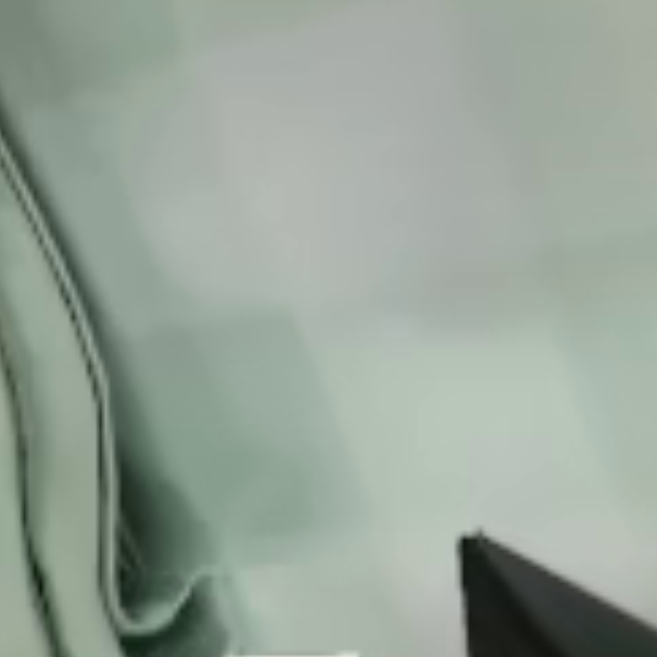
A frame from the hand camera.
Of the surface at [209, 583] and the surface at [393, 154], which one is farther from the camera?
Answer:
The surface at [209, 583]
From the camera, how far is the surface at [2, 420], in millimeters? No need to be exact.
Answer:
Approx. 235 millimeters
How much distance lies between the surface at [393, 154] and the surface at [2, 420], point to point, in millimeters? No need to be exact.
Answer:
Approx. 96 millimeters
